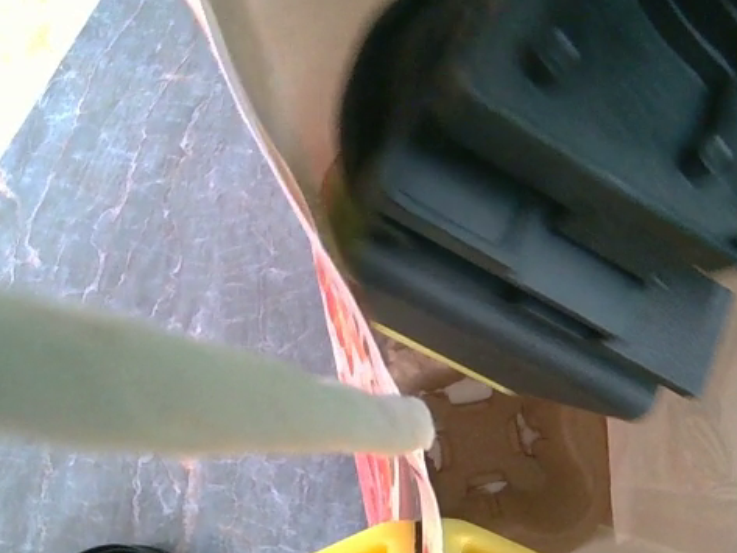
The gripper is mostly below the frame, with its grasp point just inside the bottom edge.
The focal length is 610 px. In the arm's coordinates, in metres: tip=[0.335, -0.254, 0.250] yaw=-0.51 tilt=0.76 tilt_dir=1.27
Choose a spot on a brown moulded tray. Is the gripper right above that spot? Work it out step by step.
Brown moulded tray: pixel (514, 463)
Going straight down, the gripper lands at: (523, 518)
Gap right in the image ≈ -0.003 m
Gap up in the image ≈ 0.027 m
Image right, in the arm's axes = (cos(yaw), sin(yaw)) = (cos(-0.51), sin(-0.51)) = (0.873, -0.488)
Image up, in the arm's axes = (-sin(yaw), cos(yaw)) = (0.488, 0.873)
Move = gap right · image right + gap up · image up = -0.003 · (0.873, -0.488) + 0.027 · (0.488, 0.873) = (0.011, 0.025) m
Goal = tip + move = (0.335, -0.254) + (0.011, 0.025) = (0.346, -0.229) m
Distance to move = √(0.011² + 0.025²) = 0.027 m
Lined up (within 0.02 m)? 0.027 ≥ 0.02, so no
